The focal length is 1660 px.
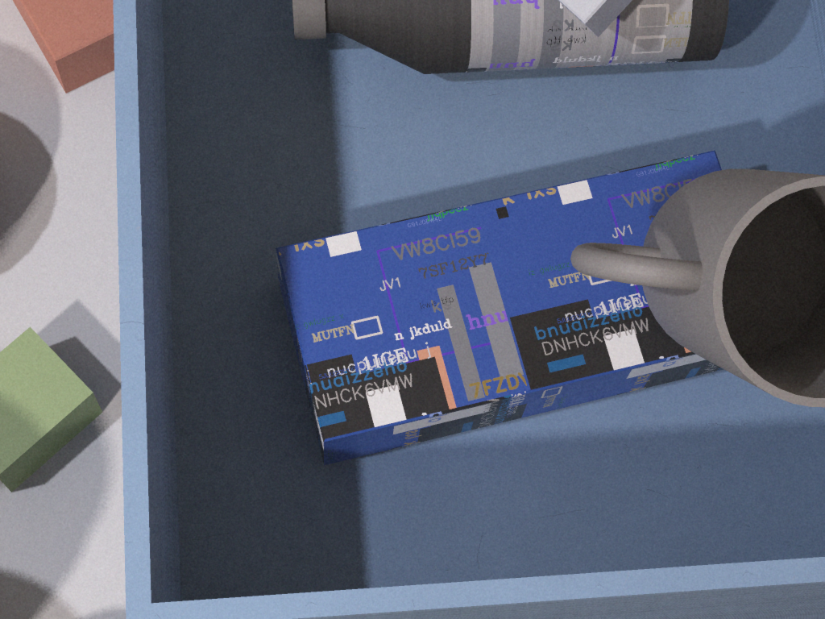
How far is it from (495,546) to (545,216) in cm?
13.1

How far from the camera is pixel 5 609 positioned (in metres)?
0.637

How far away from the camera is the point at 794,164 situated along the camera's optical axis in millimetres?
710

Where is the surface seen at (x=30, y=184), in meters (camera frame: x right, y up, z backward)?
(-0.160, 0.052, -0.694)

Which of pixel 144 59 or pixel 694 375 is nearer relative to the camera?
pixel 144 59

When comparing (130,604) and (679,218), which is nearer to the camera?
(130,604)

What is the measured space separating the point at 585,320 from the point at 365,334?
0.279 feet

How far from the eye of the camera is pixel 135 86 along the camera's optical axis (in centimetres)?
57.9

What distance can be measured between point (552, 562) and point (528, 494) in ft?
0.093

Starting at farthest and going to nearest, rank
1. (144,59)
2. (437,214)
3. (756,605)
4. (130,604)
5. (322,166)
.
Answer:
(322,166) → (437,214) → (144,59) → (756,605) → (130,604)

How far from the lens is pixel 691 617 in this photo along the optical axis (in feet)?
1.938

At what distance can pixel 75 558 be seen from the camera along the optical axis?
0.644 m

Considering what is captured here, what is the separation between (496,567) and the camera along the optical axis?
2.126 feet

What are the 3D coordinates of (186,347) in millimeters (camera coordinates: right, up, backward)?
(-91, -15, -671)

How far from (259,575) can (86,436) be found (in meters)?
0.090

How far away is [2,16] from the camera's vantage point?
0.719 metres

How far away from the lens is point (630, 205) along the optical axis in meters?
0.659
